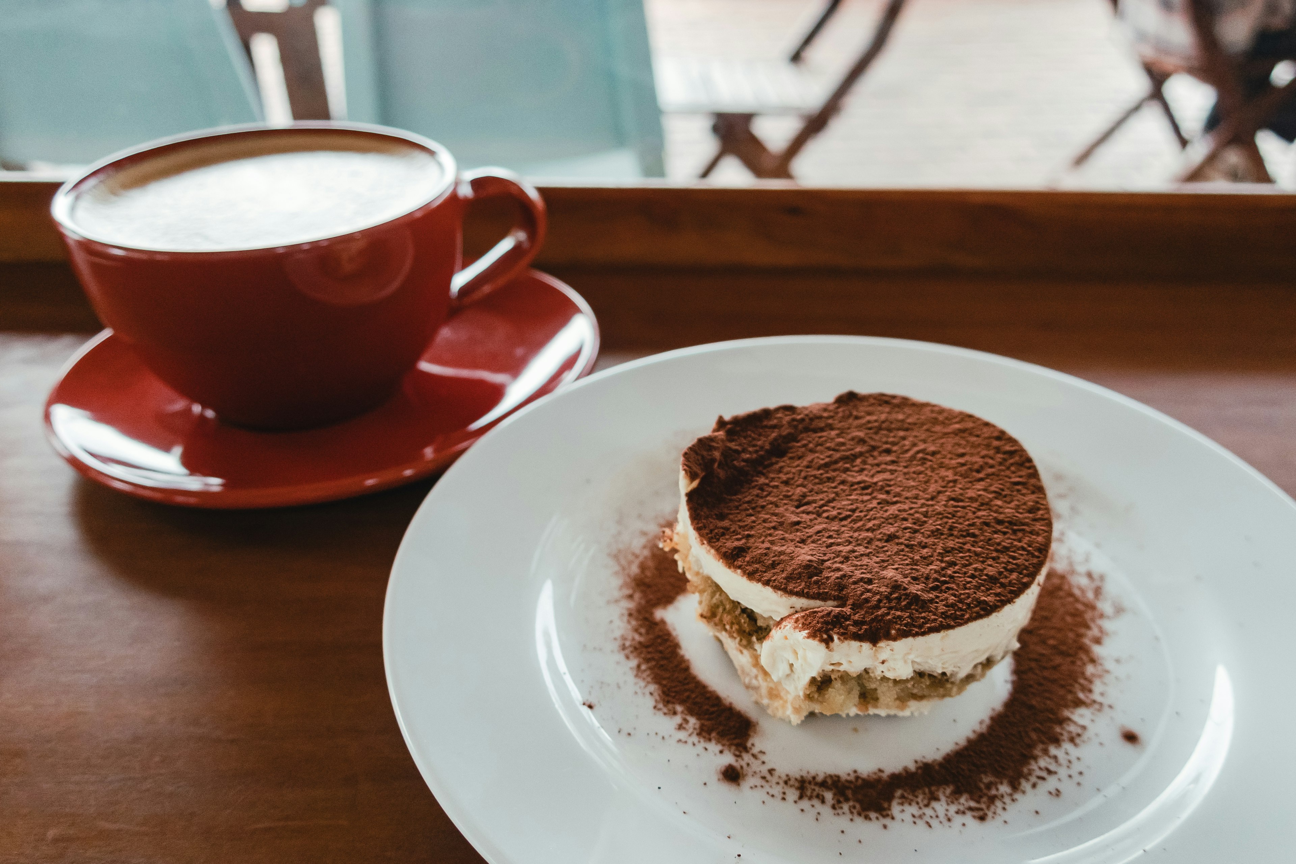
Input: Estimate the physical length of the cappuccino from the picture. Give it in centimetres. Roughly is fine.
Output: 10 cm
Input: Judging from the image, how far is the red saucer at (341,454) from the tiramisu slice at (861,551)? Give it in centimetres. Roughly is fine.
Output: 14 cm
Input: The red saucer, length end to end? Give it in centimetres. Roughly is fine.
Output: 15 cm
Input: Camera-to-red coffee cup range? Give it in centimetres. Roughly is fine.
Output: 28 cm
